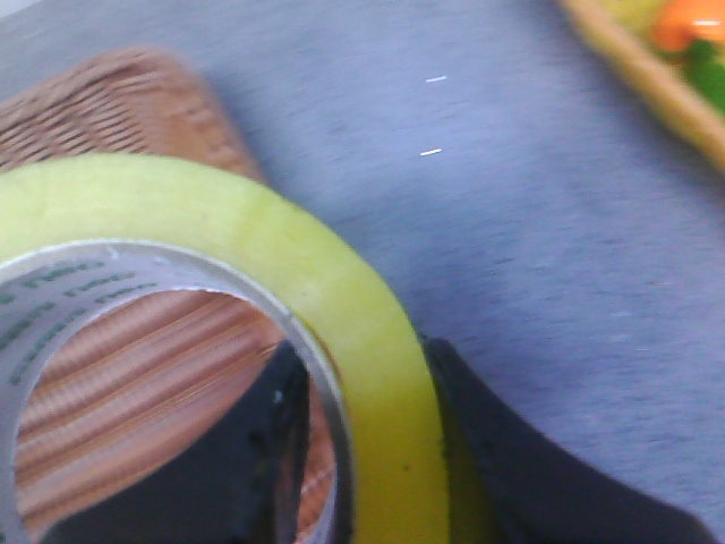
lens-to-spot at (578, 22) distance:
28.5cm
depth reading for the spot at (378, 451):
8.9cm
nearer to lens (the spot at (7, 509) / the spot at (185, 84)):
The spot at (7, 509)
the spot at (104, 329) distance from lens:
29.7cm
